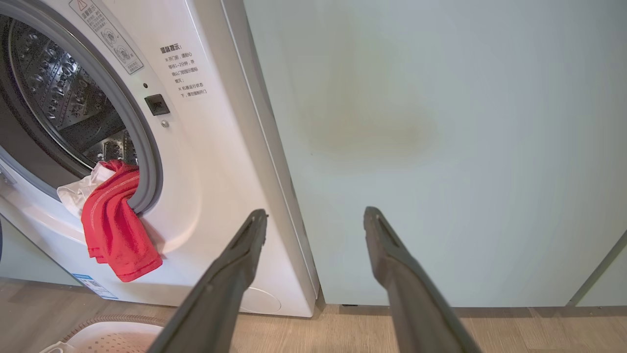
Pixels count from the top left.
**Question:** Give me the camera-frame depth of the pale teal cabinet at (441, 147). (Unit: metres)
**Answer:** 0.243 metres

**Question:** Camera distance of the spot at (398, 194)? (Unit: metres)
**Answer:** 0.285 metres

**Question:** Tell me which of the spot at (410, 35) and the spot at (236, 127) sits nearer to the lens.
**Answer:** the spot at (410, 35)

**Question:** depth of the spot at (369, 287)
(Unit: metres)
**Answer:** 0.407 metres

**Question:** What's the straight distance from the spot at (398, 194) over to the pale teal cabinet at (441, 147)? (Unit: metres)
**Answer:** 0.072 metres

